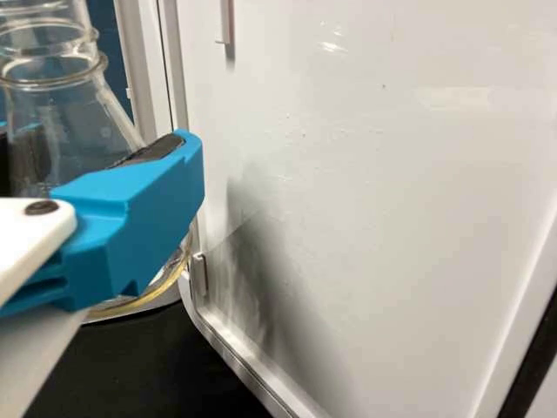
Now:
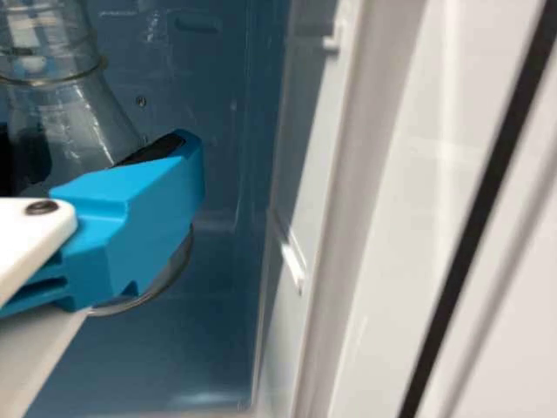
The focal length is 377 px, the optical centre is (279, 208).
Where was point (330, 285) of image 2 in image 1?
[144, 116]
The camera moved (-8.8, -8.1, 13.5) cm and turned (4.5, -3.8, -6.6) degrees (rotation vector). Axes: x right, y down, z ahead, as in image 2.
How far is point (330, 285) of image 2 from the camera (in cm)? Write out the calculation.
Match in image 1: (144, 116)
Lens distortion: small
Without the rotation = (144, 116) rotated by (-4.5, 3.8, 6.6) degrees = (183, 135)
Parallax in y = 135 − 285 = -150 px
Pixels from centre = 135 − 208 = -73 px
Depth = (focal length × move down − pixels from centre × move ahead) ÷ parallax = (377 × (-8.1) − (-73) × 13.5) ÷ (-150) = (-3053.7 − (-985.5)) ÷ (-150) = -2068.2 ÷ (-150) = 13.8 cm
